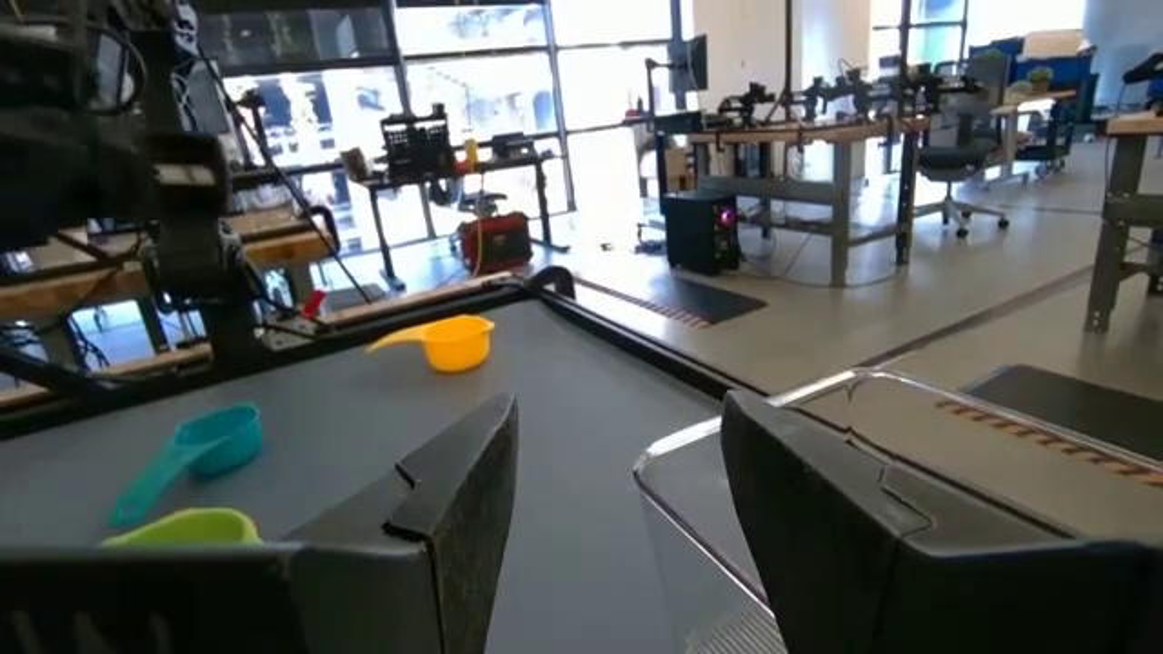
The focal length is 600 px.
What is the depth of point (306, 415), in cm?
54.6
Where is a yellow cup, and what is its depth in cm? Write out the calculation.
Pixel: (455, 336)
Edges: (427, 324), (439, 371)
Apparent span = sqrt((439 - 427)**2 + (371 - 324)**2) = 49 px
Actual span ~ 5.2 cm
Depth = focal length * actual span / apparent span = 600 * 5.2 / 49 = 63.7 cm
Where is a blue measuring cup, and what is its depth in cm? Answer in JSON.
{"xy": [215, 444], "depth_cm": 46.0}
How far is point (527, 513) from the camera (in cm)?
38.1
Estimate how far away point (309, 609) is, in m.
0.039
